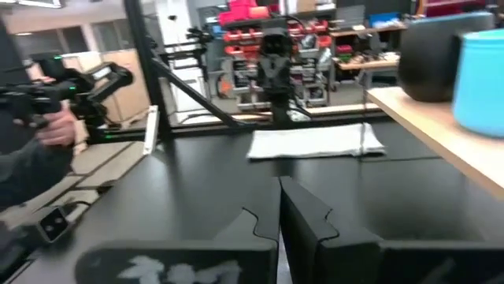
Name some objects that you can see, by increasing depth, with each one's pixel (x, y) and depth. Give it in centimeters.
1. wooden desk: [479, 158], 21.6 cm
2. light blue cup: [478, 106], 23.8 cm
3. computer monitor: [430, 47], 31.7 cm
4. white folded cloth: [355, 140], 59.6 cm
5. red storage bin: [324, 41], 214.9 cm
6. wooden desk: [379, 64], 216.3 cm
7. red storage bin: [341, 49], 251.1 cm

